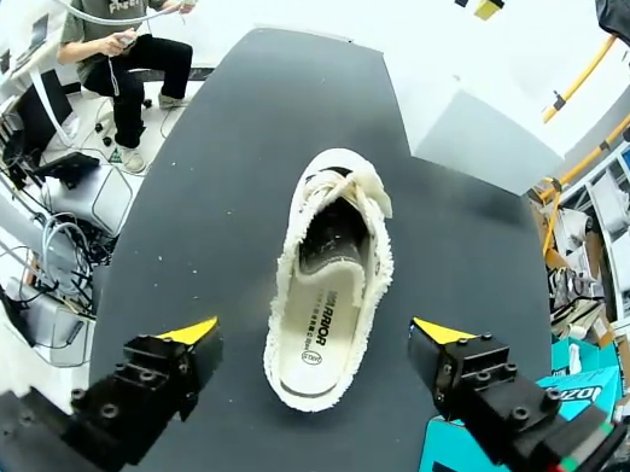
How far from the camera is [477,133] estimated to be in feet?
0.953

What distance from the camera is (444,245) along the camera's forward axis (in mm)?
305

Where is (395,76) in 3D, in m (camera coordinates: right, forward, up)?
(0.168, 0.442, 0.337)

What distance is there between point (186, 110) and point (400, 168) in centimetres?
33.4

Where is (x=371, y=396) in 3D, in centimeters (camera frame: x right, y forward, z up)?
(5.5, 21.2, -16.0)

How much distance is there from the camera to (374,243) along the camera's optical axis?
0.189m

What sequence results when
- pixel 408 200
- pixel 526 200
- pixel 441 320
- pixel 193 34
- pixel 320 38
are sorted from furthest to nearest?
pixel 193 34, pixel 320 38, pixel 526 200, pixel 408 200, pixel 441 320

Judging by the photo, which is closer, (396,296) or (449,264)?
(396,296)

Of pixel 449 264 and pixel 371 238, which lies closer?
pixel 371 238

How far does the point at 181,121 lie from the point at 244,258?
23.6cm

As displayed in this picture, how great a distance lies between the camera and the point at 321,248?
19.3 cm

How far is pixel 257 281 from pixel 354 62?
503 mm

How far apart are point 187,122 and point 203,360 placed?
339mm

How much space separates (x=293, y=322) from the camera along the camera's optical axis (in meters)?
0.205

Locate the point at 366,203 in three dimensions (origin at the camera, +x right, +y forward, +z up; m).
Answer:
(0.042, 0.206, 0.027)

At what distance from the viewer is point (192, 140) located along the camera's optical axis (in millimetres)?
296

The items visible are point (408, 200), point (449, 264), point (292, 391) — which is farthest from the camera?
point (408, 200)

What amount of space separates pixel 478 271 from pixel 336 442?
28.2 centimetres

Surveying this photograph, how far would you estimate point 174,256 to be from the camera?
0.233 meters

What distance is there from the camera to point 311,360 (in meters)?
0.194

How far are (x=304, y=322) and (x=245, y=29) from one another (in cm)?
169.7

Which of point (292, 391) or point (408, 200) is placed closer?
point (292, 391)

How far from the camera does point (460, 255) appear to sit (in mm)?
305
